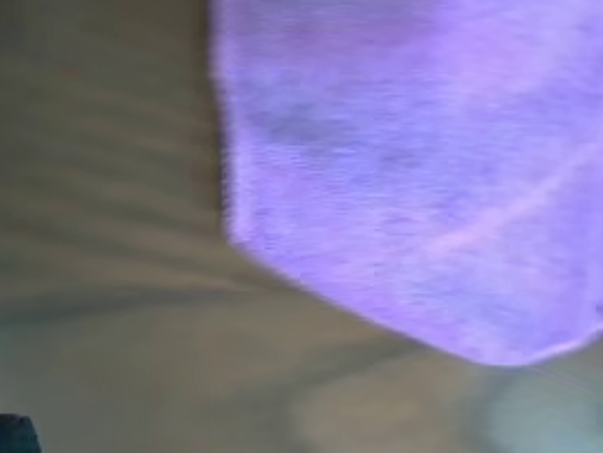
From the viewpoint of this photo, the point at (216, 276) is 8.6 inches away.
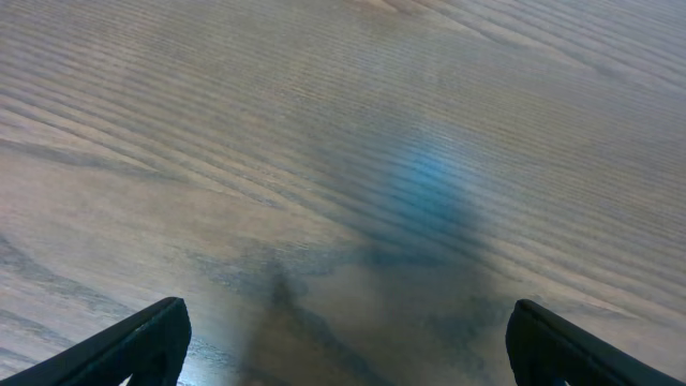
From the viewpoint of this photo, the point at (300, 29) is 9.4 inches away.
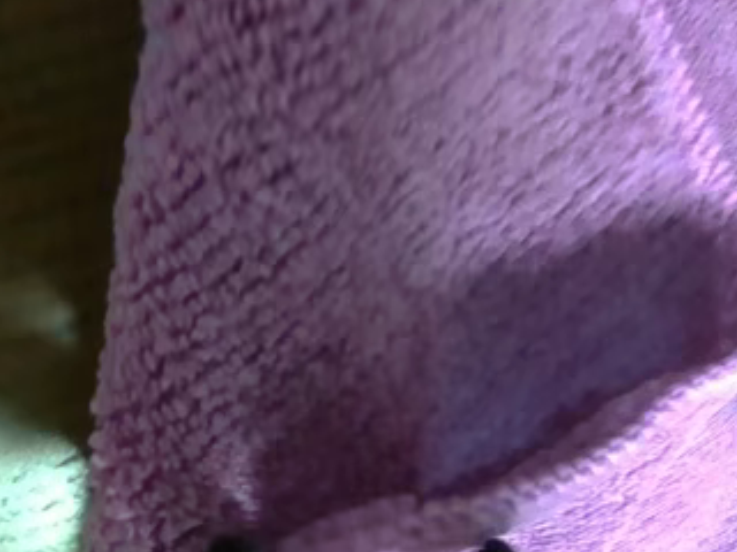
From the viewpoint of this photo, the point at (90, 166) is 3.4 inches away.
